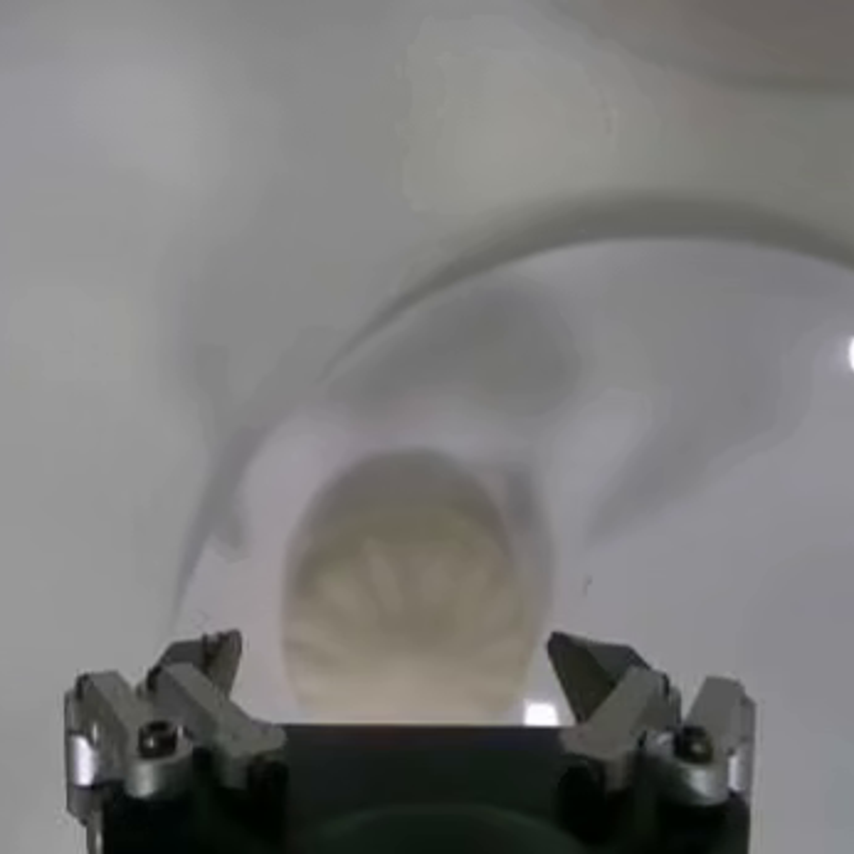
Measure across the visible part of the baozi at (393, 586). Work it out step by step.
Actual size: about 8.4 cm
Endpoints: (287, 586), (539, 586)
Apparent size = 539 - 287 = 252 px
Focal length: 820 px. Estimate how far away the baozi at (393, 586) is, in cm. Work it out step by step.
Depth = focal length * actual size / apparent size = 820 * 8.4 / 252 = 27.3 cm
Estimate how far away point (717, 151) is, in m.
0.28
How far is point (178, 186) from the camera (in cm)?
29.3
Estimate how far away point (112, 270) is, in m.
0.29
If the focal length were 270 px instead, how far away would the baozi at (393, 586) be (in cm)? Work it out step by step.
Depth = focal length * actual size / apparent size = 270 * 8.4 / 252 = 9.0 cm
